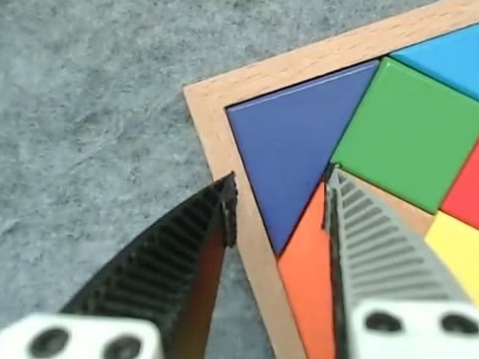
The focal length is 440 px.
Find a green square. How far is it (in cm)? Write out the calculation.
Position in the image: (408, 131)
Endpoints: (384, 189), (439, 82)
Apparent span = sqrt((439 - 384)^2 + (189 - 82)^2) = 120 px
Physical span ≈ 3.5 cm
Distance = focal length * physical span / apparent span = 440 * 3.5 / 120 = 12.8 cm
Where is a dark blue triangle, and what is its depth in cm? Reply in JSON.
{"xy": [290, 131], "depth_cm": 13.2}
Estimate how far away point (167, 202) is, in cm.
14.7
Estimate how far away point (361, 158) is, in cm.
13.1
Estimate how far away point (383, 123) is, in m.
0.131
